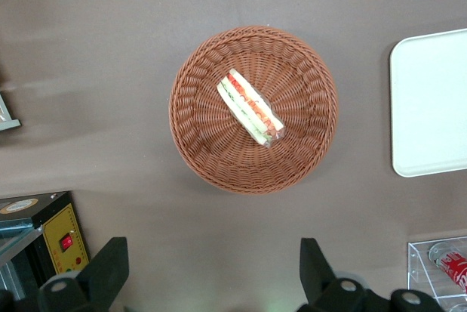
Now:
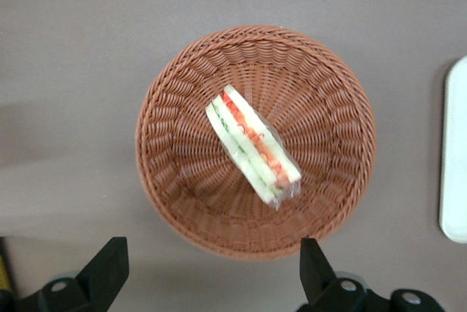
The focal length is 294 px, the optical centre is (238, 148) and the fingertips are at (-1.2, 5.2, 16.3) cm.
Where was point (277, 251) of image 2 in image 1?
[272, 187]
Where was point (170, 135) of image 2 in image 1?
[191, 107]
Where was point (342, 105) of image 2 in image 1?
[314, 79]
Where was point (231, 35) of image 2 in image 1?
[233, 34]
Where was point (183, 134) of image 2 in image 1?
[201, 106]
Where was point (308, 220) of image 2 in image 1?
[294, 165]
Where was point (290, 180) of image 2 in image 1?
[276, 129]
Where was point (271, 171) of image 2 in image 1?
[263, 124]
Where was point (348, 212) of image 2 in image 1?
[321, 156]
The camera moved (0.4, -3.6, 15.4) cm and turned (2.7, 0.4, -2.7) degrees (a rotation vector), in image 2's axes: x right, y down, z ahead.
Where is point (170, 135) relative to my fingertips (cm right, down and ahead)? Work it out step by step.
Match in image 1: (191, 107)
Lens distortion: small
Corrected for the turn = (191, 107) rotated by (-2.7, -0.4, 2.7) degrees = (191, 119)
Shift in x = 191 - 170 = 21 px
Pixels from centre = 191 - 238 = -47 px
Depth = (focal length * move right - pixels from centre * move ahead) / shift = (294 * 0.4 - (-47) * 15.4) / 21 = (117.6 - (-723.8)) / 21 = 841.4 / 21 = 40.1 cm
Right of the camera = (x - centre x) * depth / focal length = (170 - 238) * 40.1 / 294 = -9.3 cm
Down from the camera = (y - centre y) * depth / focal length = (135 - 148) * 40.1 / 294 = -1.8 cm
From the fingertips = (right, down, depth) - fingertips = (-9.3, -1.8, 40.1) - (-1.2, 5.2, 16.3) = (-8.1, -7.0, 23.8) cm
Between the fingers? no
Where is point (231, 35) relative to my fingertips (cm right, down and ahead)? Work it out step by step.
Match in image 1: (233, 34)
Lens distortion: small
Corrected for the turn = (233, 34) rotated by (-2.7, -0.4, 2.7) degrees = (236, 49)
Shift in y = 49 - 35 = 14 px
Pixels from centre = 49 - 148 = -99 px
Depth = (focal length * move down - pixels from centre * move ahead) / shift = (294 * (-3.6) - (-99) * 15.4) / 14 = (-1058.4 - (-1524.6)) / 14 = 466.2 / 14 = 33.3 cm
Right of the camera = (x - centre x) * depth / focal length = (231 - 238) * 33.3 / 294 = -0.8 cm
Down from the camera = (y - centre y) * depth / focal length = (35 - 148) * 33.3 / 294 = -12.8 cm
From the fingertips = (right, down, depth) - fingertips = (-0.8, -12.8, 33.3) - (-1.2, 5.2, 16.3) = (0.4, -18.0, 17.0) cm
Between the fingers? no
